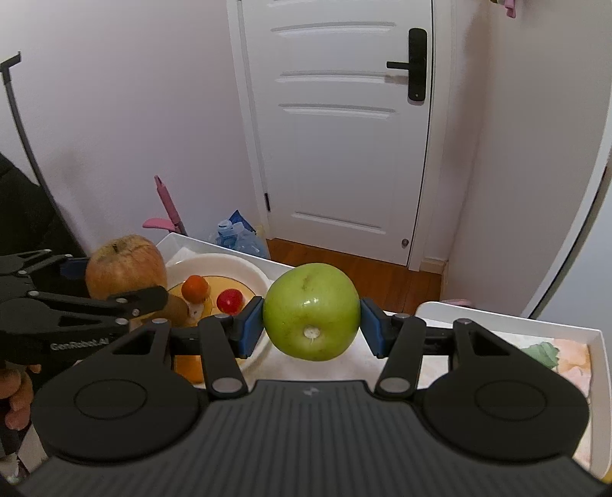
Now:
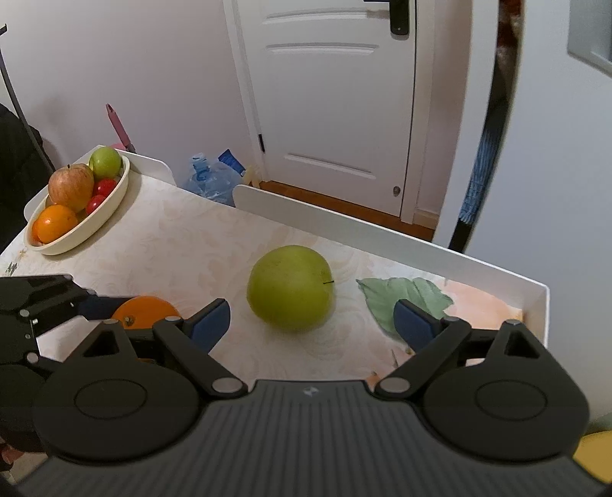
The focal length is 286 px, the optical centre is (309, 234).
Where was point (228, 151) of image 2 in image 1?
[237, 212]
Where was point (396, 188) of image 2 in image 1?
[404, 241]
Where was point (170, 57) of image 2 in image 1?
[185, 114]
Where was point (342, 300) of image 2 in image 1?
hidden
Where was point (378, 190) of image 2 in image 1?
[386, 243]
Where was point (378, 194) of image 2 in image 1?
[387, 246]
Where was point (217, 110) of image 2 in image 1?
[227, 170]
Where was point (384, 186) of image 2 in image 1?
[393, 239]
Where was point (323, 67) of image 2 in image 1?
[338, 129]
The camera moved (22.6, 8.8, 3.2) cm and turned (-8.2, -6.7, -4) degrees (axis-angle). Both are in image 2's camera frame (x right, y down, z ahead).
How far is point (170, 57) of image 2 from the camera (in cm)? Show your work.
Match in image 1: (185, 114)
Lens distortion: too large to triangulate
Depth ~ 85.7 cm
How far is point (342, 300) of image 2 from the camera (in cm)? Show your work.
Match in image 1: hidden, so can't triangulate
Depth ~ 19.8 cm
